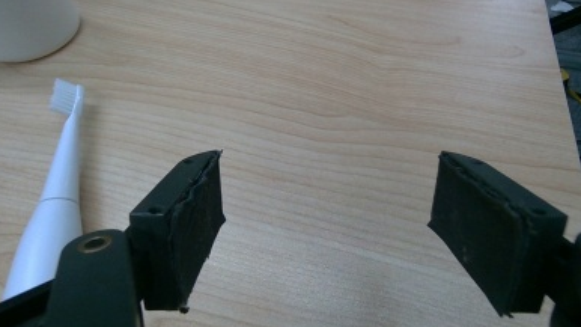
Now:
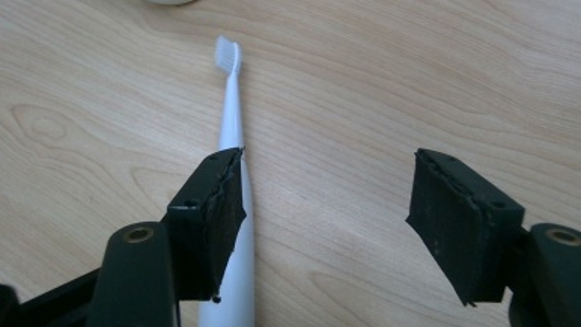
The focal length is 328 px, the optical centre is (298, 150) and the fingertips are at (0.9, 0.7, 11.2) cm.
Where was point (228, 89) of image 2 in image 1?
[63, 132]
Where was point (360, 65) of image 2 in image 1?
[218, 90]
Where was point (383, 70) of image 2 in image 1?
[241, 91]
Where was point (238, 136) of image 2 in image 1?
[70, 177]
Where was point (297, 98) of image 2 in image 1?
[150, 131]
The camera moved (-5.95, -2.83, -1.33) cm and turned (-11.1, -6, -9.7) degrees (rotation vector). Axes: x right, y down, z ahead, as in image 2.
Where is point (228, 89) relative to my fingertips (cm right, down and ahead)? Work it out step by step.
Same point in image 1: (63, 132)
Lens distortion: small
Corrected for the turn = (63, 132) rotated by (11.1, 6, 9.7) degrees = (115, 34)
Disparity in x = 115 - 228 = -113 px
Pixels from centre = 115 - 298 = -183 px
Depth = (focal length * move right - pixels from centre * move ahead) / disparity = (328 * (-5.95) - (-183) * (-1.33)) / (-113) = (-1951.6 - 243.39) / (-113) = -2194.99 / (-113) = 19.4 cm
Right of the camera = (x - centre x) * depth / focal length = (228 - 298) * 19.4 / 328 = -4.1 cm
Down from the camera = (y - centre y) * depth / focal length = (89 - 150) * 19.4 / 328 = -3.6 cm
From the fingertips = (right, down, depth) - fingertips = (-4.1, -3.6, 19.4) - (0.9, 0.7, 11.2) = (-5.0, -4.3, 8.2) cm
If I closed now, would that point be between the fingertips? no
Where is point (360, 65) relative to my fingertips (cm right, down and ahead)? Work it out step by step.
Same point in image 1: (218, 90)
Lens distortion: small
Corrected for the turn = (218, 90) rotated by (11.1, 6, 9.7) degrees = (267, 13)
Disparity in x = 267 - 360 = -93 px
Pixels from centre = 267 - 298 = -31 px
Depth = (focal length * move right - pixels from centre * move ahead) / disparity = (328 * (-5.95) - (-31) * (-1.33)) / (-93) = (-1951.6 - 41.23) / (-93) = -1992.83 / (-93) = 21.4 cm
Right of the camera = (x - centre x) * depth / focal length = (360 - 298) * 21.4 / 328 = 4.0 cm
Down from the camera = (y - centre y) * depth / focal length = (65 - 150) * 21.4 / 328 = -5.5 cm
From the fingertips = (right, down, depth) - fingertips = (4.0, -5.5, 21.4) - (0.9, 0.7, 11.2) = (3.1, -6.2, 10.2) cm
If I closed now, would that point be between the fingertips? no
